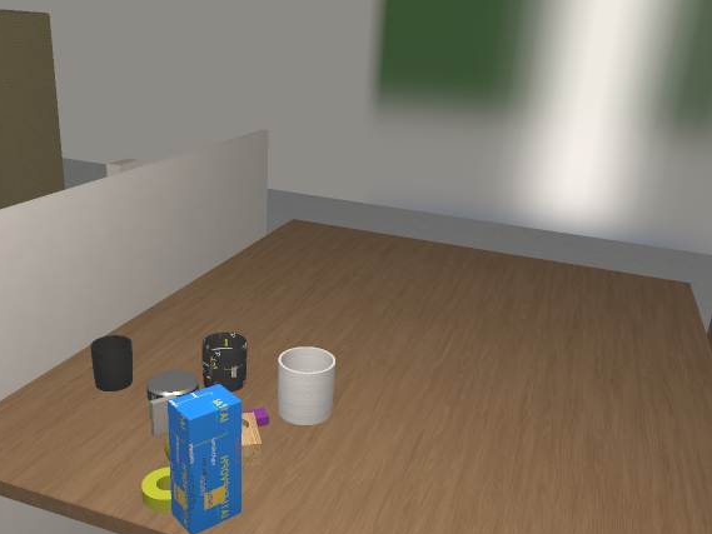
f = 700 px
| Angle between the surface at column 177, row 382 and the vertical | 90° |
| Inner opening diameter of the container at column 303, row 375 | 85 millimeters |
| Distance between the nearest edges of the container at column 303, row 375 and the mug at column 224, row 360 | 82 millimeters |
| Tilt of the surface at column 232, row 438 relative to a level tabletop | 90° |
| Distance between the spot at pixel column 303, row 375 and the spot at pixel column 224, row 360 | 166 millimeters |
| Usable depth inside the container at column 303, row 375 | 94 millimeters |
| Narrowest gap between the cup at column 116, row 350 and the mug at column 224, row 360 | 119 millimeters |
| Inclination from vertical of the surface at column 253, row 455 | 0° |
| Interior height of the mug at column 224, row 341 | 74 millimeters |
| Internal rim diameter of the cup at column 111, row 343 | 61 millimeters |
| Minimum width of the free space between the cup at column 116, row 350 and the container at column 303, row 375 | 263 millimeters |
